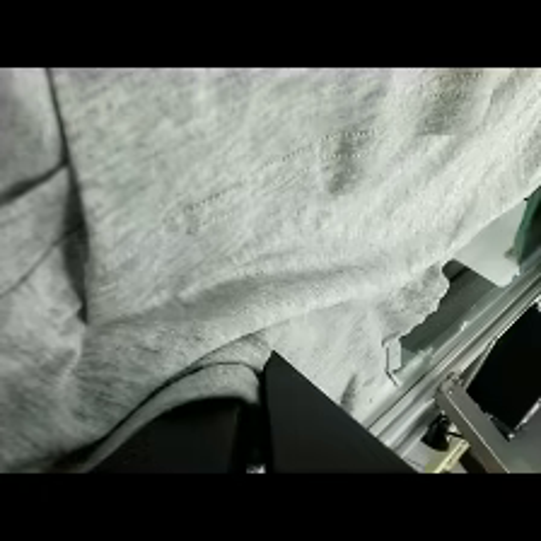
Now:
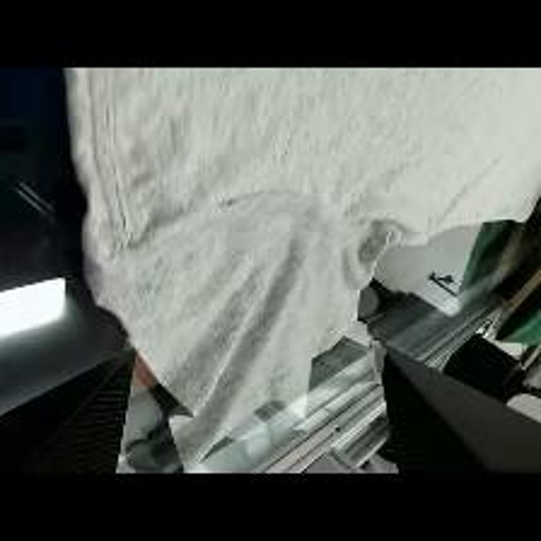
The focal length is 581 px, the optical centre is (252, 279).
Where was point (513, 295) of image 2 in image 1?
out of view
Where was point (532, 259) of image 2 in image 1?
out of view
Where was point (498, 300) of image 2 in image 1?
out of view
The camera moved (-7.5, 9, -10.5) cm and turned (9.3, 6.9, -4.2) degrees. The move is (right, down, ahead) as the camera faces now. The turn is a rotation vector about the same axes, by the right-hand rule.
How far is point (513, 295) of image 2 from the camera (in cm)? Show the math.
Match in image 1: out of view, so can't triangulate
Depth ~ 92.8 cm
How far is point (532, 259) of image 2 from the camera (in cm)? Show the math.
Match in image 1: out of view, so can't triangulate
Depth ~ 90.6 cm
